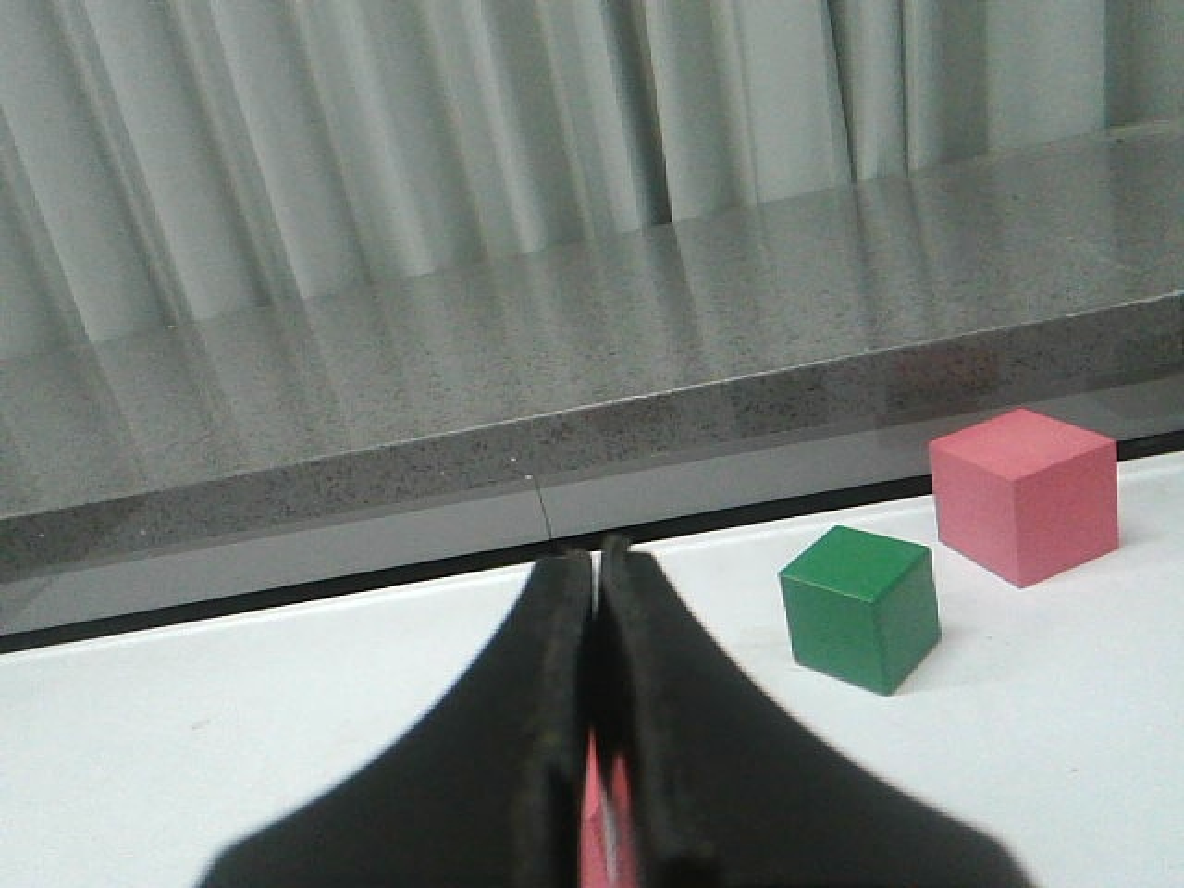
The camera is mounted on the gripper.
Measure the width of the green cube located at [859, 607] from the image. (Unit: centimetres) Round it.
7 centimeters
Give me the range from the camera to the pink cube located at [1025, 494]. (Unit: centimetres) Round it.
43 centimeters
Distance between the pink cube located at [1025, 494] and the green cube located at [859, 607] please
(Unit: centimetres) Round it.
11 centimeters
